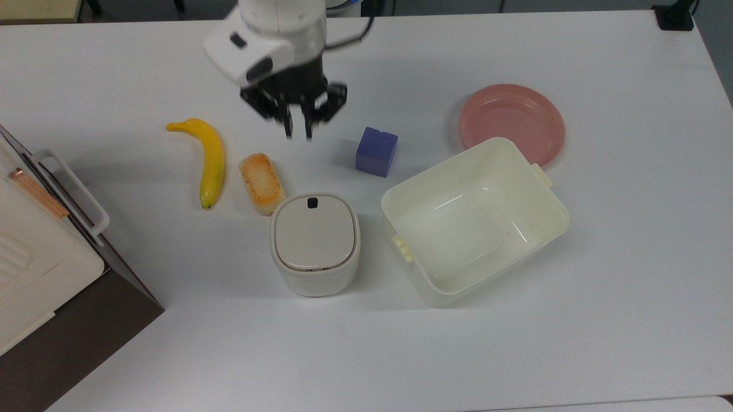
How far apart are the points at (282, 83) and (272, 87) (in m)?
0.019
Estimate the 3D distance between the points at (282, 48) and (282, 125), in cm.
19.4
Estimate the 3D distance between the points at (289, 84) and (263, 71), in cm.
5.7
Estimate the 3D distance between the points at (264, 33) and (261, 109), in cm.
16.3
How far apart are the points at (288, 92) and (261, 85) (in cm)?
5.2
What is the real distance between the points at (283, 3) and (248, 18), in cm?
5.0
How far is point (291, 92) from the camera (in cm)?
59.0
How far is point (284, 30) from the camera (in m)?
0.499
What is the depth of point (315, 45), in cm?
53.8
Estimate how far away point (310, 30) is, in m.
0.514
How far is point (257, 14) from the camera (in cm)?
49.0
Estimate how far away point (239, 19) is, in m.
0.518
